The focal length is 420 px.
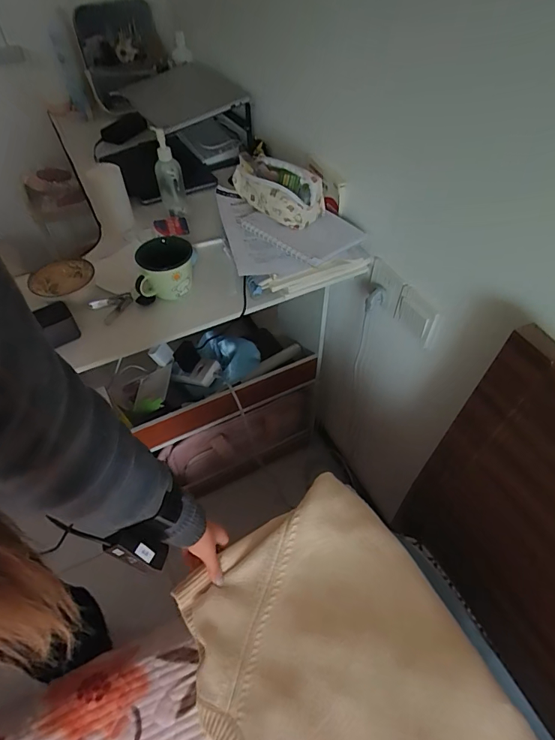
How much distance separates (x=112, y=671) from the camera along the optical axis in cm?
69.2

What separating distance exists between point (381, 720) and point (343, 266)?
0.646 m

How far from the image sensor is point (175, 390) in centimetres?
104.0

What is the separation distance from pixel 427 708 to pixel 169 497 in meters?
0.355

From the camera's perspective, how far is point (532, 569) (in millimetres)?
585

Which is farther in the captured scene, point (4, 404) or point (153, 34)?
point (153, 34)

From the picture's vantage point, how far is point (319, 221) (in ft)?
2.588

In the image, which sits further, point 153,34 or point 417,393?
point 153,34

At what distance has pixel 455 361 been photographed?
88.1 cm

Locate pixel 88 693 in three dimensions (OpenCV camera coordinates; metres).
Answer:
(-0.303, 0.517, 0.670)

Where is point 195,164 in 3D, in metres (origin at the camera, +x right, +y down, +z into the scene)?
(-0.204, -0.510, 1.041)

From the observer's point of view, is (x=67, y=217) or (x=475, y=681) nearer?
(x=475, y=681)

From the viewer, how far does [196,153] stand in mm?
1078

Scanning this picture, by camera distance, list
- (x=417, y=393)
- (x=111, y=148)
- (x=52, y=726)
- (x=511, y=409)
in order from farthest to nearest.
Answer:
(x=111, y=148), (x=417, y=393), (x=52, y=726), (x=511, y=409)

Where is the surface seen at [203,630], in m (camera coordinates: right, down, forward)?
(-0.095, 0.334, 0.536)

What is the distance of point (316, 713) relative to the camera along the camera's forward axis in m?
0.463

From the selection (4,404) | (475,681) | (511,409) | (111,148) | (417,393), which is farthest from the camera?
(111,148)

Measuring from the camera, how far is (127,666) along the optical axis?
69.4 centimetres

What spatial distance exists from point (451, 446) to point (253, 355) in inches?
21.83

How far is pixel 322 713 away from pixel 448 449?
41.3 cm

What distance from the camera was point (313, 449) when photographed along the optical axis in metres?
1.311

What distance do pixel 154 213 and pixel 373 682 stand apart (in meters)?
0.894

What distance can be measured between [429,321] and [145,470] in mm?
529
